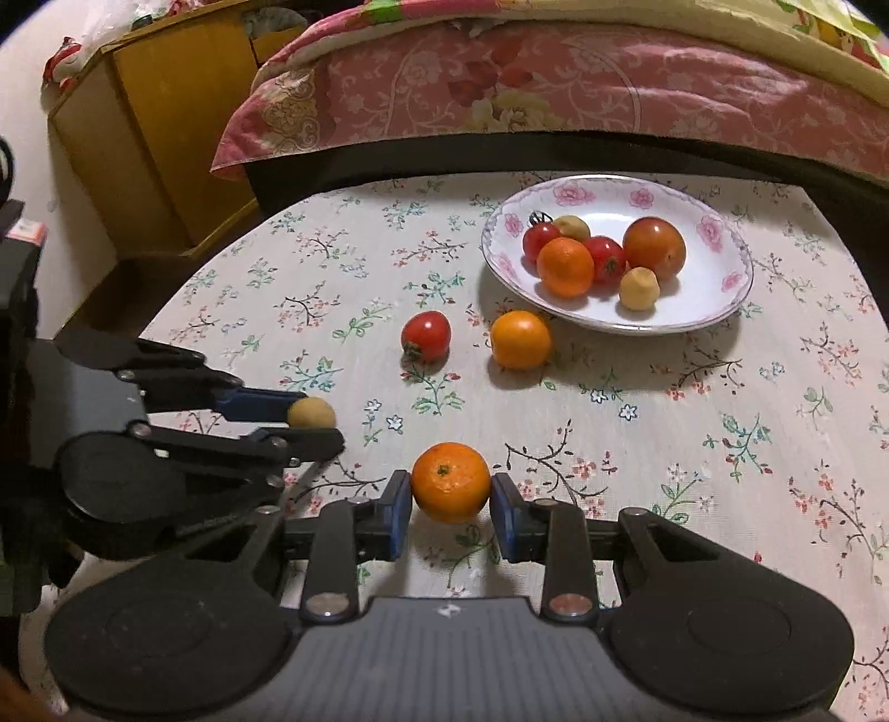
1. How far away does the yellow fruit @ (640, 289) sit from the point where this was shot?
8.5 in
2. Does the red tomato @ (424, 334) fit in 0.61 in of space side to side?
no
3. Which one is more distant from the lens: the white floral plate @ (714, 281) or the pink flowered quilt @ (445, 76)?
the pink flowered quilt
